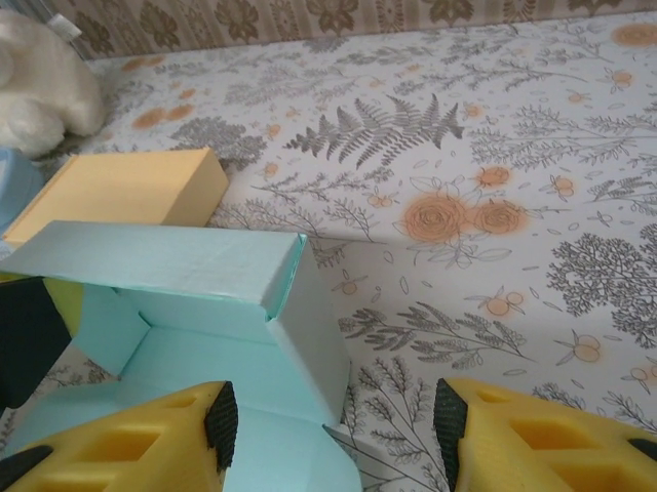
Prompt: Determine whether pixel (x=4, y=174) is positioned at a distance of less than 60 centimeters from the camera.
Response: yes

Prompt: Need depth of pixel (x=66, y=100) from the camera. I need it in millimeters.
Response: 437 millimeters

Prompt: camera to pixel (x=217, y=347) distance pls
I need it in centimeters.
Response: 25 centimeters

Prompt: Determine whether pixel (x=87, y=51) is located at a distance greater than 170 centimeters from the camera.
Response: no

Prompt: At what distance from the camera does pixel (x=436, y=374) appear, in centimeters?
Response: 21 centimeters

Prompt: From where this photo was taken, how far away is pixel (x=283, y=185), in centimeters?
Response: 34 centimeters

